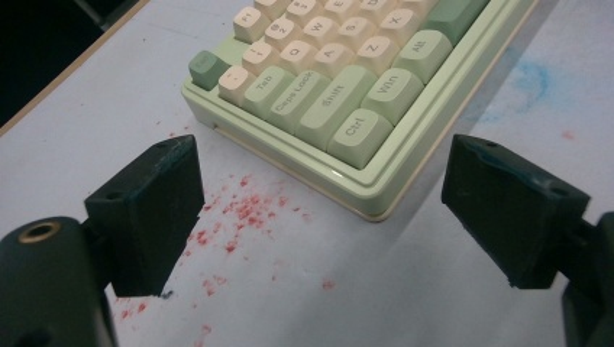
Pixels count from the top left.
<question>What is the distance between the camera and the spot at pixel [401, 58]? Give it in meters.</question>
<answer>About 0.132 m.</answer>
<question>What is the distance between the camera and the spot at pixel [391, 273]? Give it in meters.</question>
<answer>About 0.118 m.</answer>
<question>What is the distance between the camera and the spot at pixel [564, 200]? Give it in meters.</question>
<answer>About 0.064 m.</answer>
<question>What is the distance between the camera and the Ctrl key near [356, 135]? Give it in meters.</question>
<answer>About 0.121 m.</answer>
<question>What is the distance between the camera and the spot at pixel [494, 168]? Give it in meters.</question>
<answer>About 0.080 m.</answer>
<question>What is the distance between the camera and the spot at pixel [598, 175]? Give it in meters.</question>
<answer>About 0.109 m.</answer>
